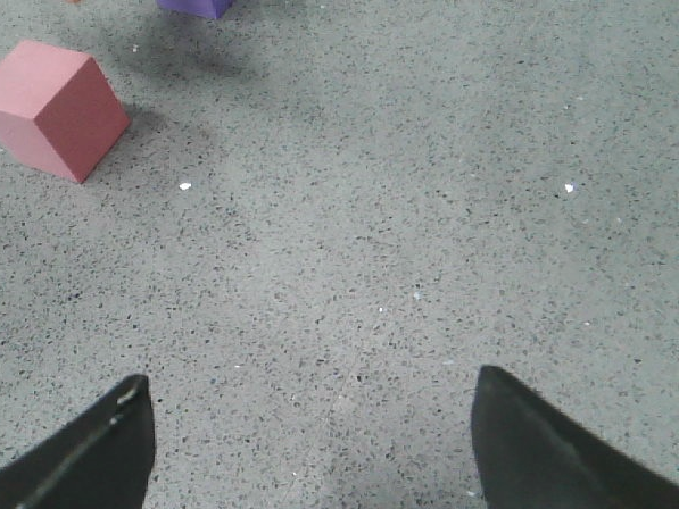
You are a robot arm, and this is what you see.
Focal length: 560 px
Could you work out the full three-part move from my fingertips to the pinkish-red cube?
Left by 16.1 centimetres, up by 4.1 centimetres, forward by 24.7 centimetres
